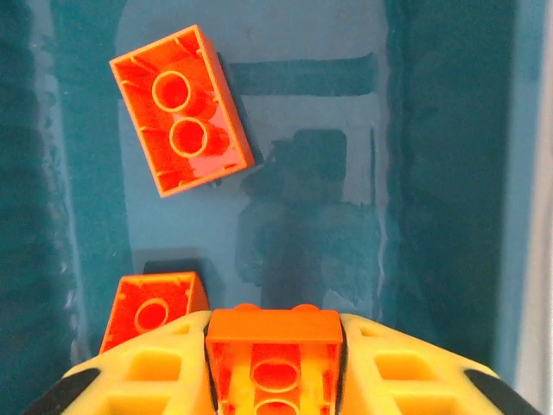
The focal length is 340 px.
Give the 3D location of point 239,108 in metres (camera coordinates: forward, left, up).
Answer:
(0.132, 0.016, 0.038)

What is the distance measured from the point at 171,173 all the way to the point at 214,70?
39 mm

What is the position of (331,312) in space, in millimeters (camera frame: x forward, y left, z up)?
(82, -12, -26)

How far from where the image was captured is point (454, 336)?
0.102 m

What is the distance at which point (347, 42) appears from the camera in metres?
0.125

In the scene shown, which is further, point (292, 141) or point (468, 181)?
point (292, 141)

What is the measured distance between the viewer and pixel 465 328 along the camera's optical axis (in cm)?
9.6

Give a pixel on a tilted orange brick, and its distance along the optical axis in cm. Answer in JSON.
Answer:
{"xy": [182, 111], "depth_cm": 11.1}

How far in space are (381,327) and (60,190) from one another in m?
0.134

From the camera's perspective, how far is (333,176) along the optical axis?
13.2 centimetres

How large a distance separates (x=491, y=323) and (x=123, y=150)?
139mm

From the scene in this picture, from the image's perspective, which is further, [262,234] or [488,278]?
[262,234]

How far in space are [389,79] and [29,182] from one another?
0.467 feet

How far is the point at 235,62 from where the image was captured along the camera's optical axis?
0.130 metres

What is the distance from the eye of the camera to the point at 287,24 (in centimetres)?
12.6

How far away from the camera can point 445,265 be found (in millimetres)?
106

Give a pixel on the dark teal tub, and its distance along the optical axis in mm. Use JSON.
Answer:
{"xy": [302, 198], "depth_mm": 135}

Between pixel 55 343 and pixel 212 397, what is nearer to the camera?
pixel 212 397

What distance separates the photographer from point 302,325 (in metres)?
0.079
